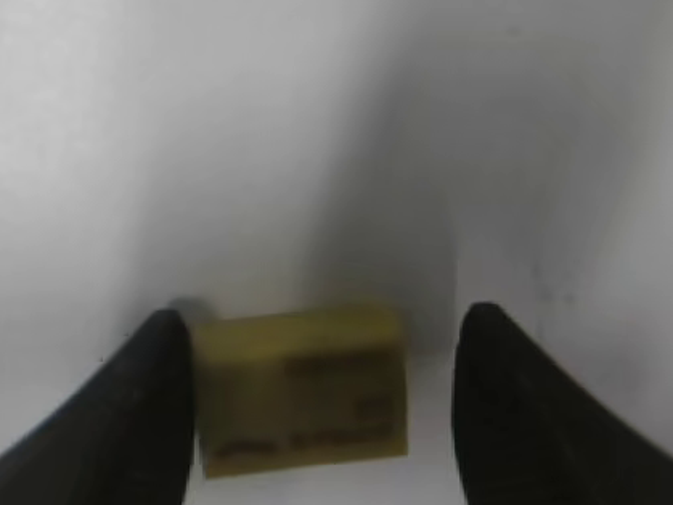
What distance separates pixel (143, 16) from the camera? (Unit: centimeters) 10.5 cm
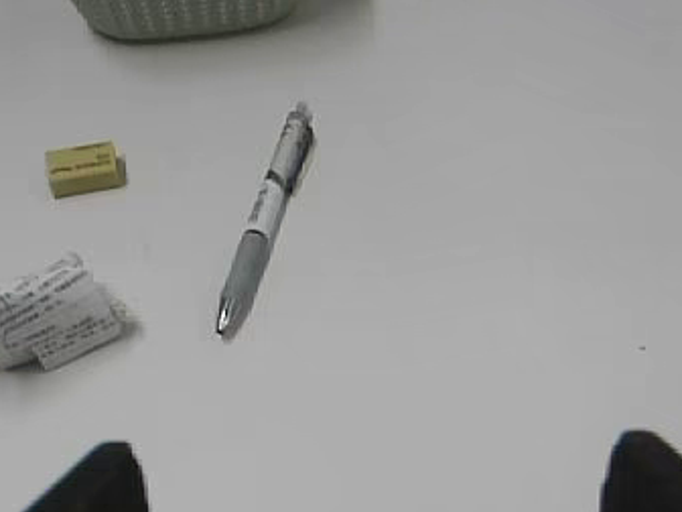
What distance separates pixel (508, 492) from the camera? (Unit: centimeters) 36.8 cm
